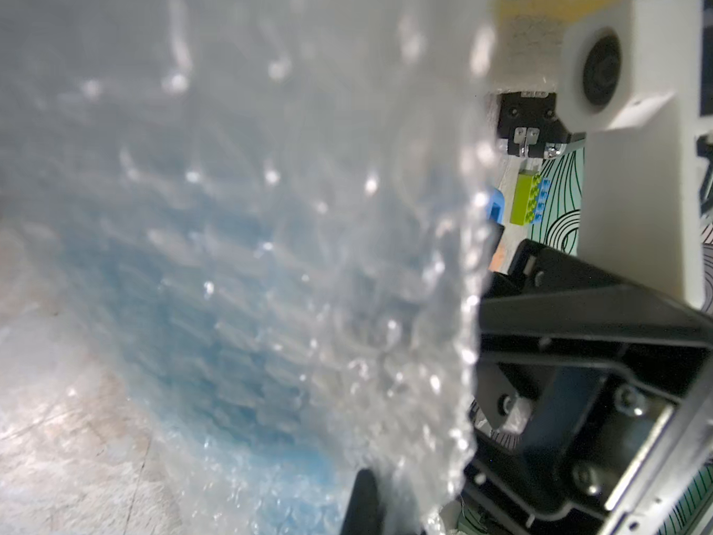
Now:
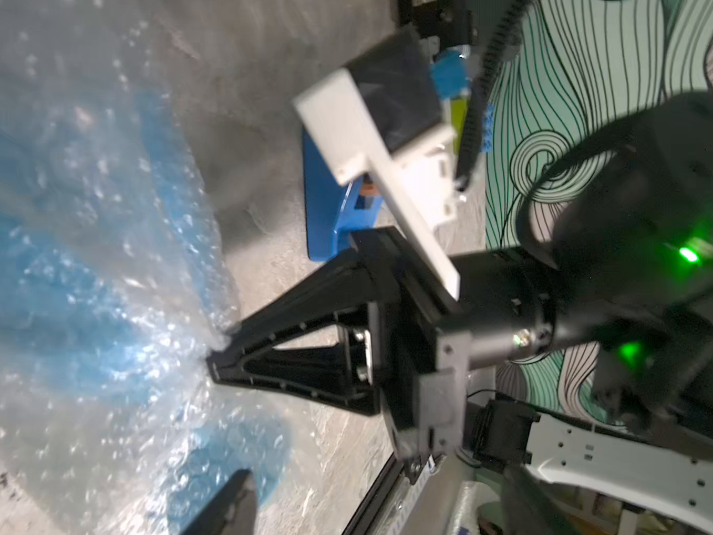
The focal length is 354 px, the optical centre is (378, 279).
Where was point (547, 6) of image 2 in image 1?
hidden
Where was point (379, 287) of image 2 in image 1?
moved
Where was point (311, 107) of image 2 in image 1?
moved
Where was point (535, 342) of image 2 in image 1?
moved
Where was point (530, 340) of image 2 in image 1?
moved
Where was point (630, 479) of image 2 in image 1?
out of view
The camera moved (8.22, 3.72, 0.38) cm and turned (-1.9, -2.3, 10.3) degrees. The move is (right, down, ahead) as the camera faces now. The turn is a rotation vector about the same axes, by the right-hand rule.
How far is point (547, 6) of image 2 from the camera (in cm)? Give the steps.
Same point in image 1: hidden, so can't triangulate
Depth ≈ 50.8 cm
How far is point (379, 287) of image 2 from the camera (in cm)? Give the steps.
Same point in image 1: it moved, so can't triangulate
Depth ≈ 14.5 cm
